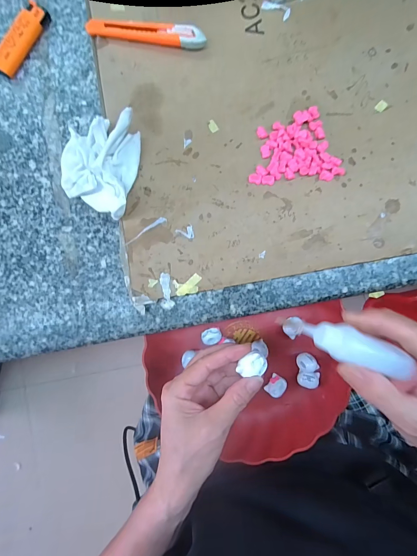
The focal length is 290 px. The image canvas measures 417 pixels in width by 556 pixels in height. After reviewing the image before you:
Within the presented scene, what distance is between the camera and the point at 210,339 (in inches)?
14.92

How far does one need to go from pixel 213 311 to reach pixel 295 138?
0.182m

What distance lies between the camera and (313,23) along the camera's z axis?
29.1cm

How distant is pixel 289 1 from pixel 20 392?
1260 mm

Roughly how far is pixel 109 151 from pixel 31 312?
178 mm

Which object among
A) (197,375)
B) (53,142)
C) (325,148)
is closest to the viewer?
(197,375)

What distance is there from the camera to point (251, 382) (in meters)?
0.250

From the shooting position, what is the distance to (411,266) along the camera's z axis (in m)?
0.279

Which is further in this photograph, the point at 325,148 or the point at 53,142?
the point at 53,142

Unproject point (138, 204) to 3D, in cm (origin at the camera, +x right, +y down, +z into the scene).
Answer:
(-6.8, -7.1, 28.6)

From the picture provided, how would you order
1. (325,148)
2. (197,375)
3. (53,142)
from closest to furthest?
(197,375) < (325,148) < (53,142)

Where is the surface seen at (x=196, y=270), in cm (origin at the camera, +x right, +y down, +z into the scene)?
(-1.1, -0.7, 28.1)

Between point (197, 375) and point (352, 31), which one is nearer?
point (197, 375)

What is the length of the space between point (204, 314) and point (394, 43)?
318 mm

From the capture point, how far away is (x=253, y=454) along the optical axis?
34.5 centimetres

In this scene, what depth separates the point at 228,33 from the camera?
0.970 feet

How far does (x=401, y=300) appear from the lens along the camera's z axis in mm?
835

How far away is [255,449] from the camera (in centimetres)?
35.0

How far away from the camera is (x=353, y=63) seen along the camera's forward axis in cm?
28.6

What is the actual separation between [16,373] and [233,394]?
1.043m

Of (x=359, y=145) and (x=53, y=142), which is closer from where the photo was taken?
(x=359, y=145)

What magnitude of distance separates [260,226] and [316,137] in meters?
0.099

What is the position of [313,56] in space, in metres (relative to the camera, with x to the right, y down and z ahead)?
(0.103, -0.218, 0.289)
